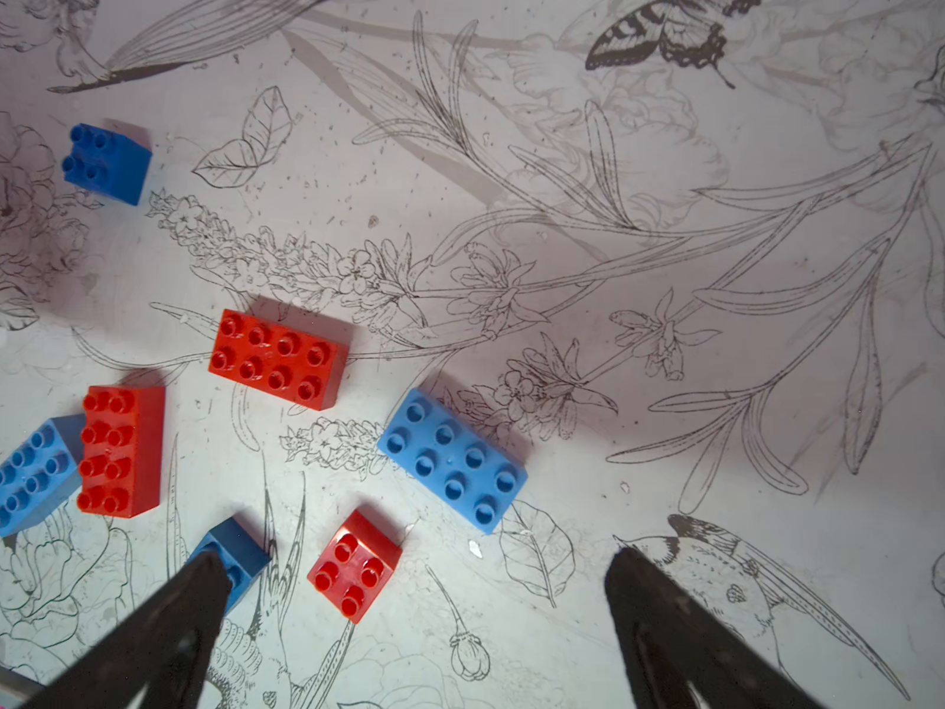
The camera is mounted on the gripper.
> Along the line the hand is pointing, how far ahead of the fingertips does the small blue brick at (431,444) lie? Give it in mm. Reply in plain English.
Approximately 83 mm.
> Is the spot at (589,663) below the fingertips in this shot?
Yes.
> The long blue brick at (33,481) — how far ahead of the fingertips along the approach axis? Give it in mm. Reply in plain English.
100 mm.
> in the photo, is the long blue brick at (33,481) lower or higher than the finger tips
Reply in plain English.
The long blue brick at (33,481) is higher in the photo.
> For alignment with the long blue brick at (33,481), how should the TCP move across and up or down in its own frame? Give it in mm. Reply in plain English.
In the gripper's own frame, pointing the fingers straight at the long blue brick at (33,481) calls for a shift of 212 mm to the left and 71 mm down.
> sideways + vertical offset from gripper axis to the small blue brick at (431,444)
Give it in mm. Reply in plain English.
Shift 6 mm to the right and 32 mm down.
